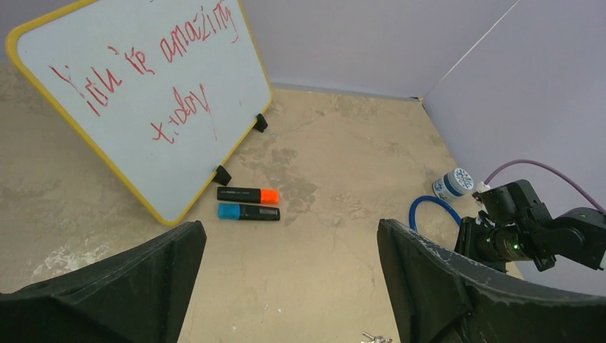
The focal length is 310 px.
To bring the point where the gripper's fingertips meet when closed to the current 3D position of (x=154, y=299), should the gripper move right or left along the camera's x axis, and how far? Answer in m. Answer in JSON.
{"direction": "left", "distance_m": 0.042}

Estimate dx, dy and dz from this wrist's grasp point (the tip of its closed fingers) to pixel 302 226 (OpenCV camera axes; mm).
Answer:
(-1, 69, 409)

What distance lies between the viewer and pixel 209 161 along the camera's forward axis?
0.495m

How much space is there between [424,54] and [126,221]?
80.1 cm

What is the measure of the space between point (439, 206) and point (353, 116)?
0.308 meters

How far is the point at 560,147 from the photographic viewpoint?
0.693 m

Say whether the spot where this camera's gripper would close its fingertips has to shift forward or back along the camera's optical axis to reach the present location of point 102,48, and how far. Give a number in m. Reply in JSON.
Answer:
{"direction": "forward", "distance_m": 0.182}

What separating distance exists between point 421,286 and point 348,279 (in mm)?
465

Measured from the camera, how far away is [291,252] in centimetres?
52.1

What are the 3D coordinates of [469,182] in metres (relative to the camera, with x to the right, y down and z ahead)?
(0.386, 0.019, 0.727)

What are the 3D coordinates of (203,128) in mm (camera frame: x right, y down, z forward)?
(-162, -72, 476)

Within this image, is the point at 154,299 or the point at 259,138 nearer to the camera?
the point at 154,299

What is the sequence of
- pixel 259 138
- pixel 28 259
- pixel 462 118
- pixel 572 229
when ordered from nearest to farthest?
pixel 28 259
pixel 572 229
pixel 259 138
pixel 462 118

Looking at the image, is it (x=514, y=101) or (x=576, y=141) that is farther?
(x=514, y=101)

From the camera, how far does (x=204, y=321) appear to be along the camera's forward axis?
1.359 feet

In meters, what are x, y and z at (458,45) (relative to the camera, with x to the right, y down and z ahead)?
(0.416, -0.356, 0.840)

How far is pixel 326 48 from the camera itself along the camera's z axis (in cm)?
70.8

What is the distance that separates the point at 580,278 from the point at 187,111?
874mm

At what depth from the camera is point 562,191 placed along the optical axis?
69.3cm

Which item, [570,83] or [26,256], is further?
[570,83]

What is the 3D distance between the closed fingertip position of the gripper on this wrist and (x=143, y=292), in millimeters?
70

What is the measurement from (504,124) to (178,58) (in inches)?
31.04

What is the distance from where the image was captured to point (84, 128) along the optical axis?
32.2 centimetres

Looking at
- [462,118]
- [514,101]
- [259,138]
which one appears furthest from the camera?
[462,118]

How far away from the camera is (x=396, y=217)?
66.6cm

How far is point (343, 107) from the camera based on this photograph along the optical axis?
792 millimetres

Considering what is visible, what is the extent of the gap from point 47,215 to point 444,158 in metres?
0.868
